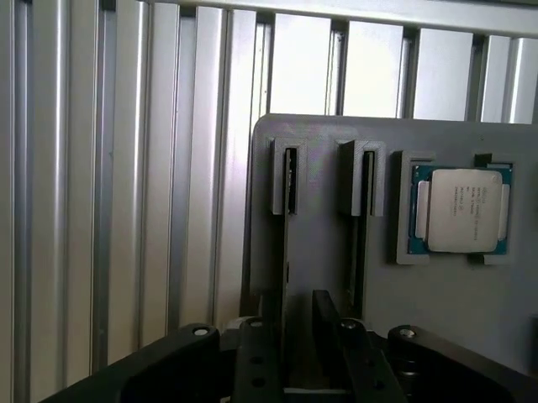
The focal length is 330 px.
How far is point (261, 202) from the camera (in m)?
0.17
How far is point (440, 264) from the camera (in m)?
0.18
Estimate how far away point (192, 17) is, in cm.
17.5
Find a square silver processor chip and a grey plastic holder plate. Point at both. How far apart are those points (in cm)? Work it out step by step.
Square silver processor chip: pixel (464, 220), depth ≈ 16.6 cm
Grey plastic holder plate: pixel (477, 304), depth ≈ 18.4 cm
Difference across the image ≈ 5.1 cm
Depth difference = 18.4 − 16.6 = 1.8 cm
Distance = √(difference across the image² + depth difference²) = √(5.1² + 1.8²) = 5.4 cm
